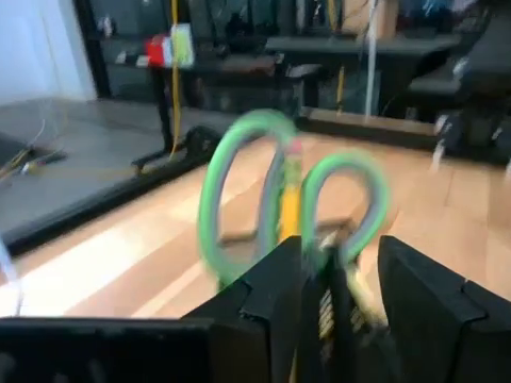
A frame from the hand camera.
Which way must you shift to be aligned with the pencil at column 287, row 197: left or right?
left
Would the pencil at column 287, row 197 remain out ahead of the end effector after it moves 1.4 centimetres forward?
yep
